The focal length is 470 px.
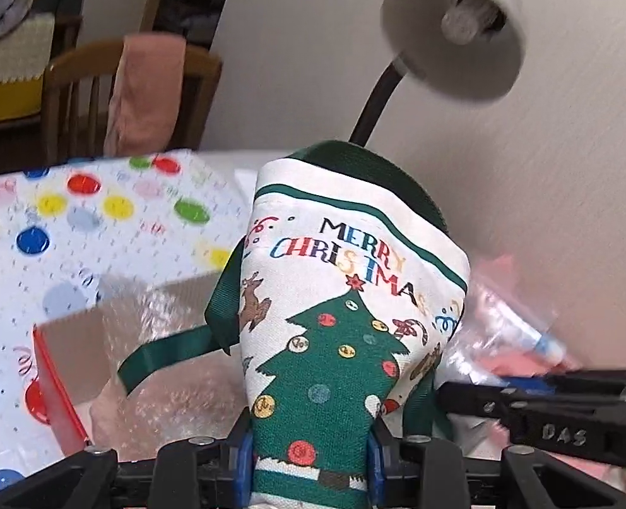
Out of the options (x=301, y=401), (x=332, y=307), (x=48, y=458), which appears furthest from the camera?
(x=48, y=458)

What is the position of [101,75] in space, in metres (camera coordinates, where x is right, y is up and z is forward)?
(-0.444, 0.390, 0.883)

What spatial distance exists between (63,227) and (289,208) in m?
0.39

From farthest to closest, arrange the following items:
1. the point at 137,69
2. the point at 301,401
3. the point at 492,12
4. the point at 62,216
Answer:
the point at 137,69 → the point at 62,216 → the point at 492,12 → the point at 301,401

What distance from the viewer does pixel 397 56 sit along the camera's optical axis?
1.404ft

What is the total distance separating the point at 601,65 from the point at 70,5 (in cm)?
184.2

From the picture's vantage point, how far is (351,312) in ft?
0.46

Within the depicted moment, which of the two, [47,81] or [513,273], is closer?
[513,273]

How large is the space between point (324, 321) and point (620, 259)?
1.963 ft

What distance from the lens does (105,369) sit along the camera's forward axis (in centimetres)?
31.3

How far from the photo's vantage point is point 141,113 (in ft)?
3.22

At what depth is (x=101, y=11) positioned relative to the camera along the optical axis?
1.62 meters

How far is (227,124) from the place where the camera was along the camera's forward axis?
1084 mm

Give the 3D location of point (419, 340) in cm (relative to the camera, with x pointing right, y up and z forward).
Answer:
(3.4, -2.6, 14.4)

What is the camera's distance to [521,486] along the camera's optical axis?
7.2cm

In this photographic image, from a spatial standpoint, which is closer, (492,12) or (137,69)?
(492,12)

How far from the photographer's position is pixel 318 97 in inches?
34.39

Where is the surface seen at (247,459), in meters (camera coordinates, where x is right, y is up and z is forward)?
(-0.015, -0.046, 0.099)

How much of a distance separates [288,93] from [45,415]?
2.570 feet

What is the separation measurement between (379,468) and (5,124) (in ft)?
6.38

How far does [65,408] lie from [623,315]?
674mm

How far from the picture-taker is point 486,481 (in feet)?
0.29

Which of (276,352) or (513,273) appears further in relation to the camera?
(513,273)
